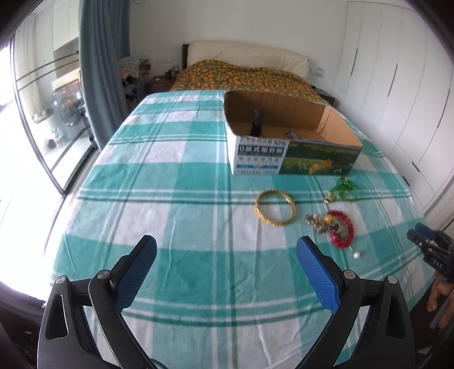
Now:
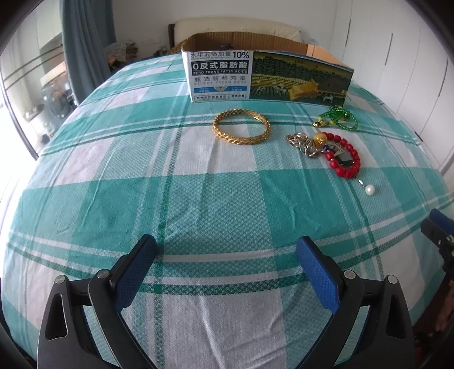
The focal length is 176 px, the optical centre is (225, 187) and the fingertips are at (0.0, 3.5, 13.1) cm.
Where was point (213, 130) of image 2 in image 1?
[255, 211]
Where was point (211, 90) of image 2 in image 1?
[250, 167]
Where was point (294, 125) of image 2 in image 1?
[311, 203]
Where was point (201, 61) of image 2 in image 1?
[247, 145]
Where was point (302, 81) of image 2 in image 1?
[321, 161]
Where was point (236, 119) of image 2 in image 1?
[270, 199]
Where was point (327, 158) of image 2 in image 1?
[331, 235]
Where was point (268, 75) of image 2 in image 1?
[296, 157]
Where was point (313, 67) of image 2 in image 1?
[331, 150]
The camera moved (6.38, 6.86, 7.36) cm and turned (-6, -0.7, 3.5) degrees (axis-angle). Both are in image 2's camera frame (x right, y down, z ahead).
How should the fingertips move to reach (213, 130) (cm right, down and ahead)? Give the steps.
Match in image 1: (255, 211)
Lens distortion: small
With the camera's turn undone = (255, 211) rotated by (6, 0.7, -3.5) degrees = (258, 191)
Shift in y = 191 - 130 = 61 px
Pixels from centre = 191 - 187 = 4 px
Depth = (focal length * move down - pixels from centre * move ahead) / shift = (176 * 6.86 - 4 * 7.36) / 61 = (1207.36 - 29.44) / 61 = 1177.92 / 61 = 19.3 cm
Right of the camera: about -1.4 cm
Down from the camera: about -6.6 cm
Offset = (right, down, depth) - fingertips = (-1.4, -6.6, 19.3) - (0.0, 3.5, 13.1) = (-1.4, -10.1, 6.2) cm
If I closed now, would that point be between the fingertips? no
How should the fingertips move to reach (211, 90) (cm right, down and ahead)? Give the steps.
Match in image 1: (250, 167)
Lens distortion: too large to triangulate
Depth: about 22.2 cm
Right of the camera: about -2.0 cm
Down from the camera: about -13.8 cm
Offset = (right, down, depth) - fingertips = (-2.0, -13.8, 22.2) - (0.0, 3.5, 13.1) = (-2.0, -17.3, 9.1) cm
If I closed now, would that point be between the fingertips? no
